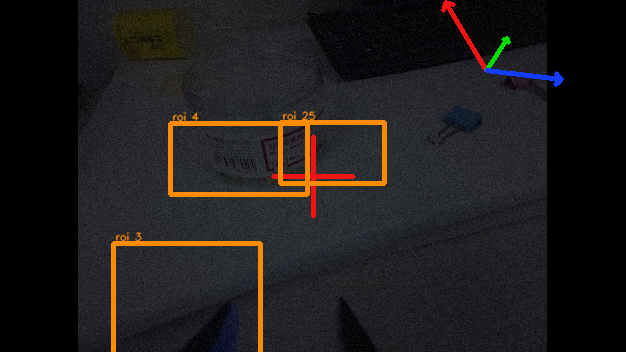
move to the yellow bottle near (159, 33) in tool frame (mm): left 191; up 34; forward 382
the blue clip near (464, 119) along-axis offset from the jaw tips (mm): 199
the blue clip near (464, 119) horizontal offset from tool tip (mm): right 127
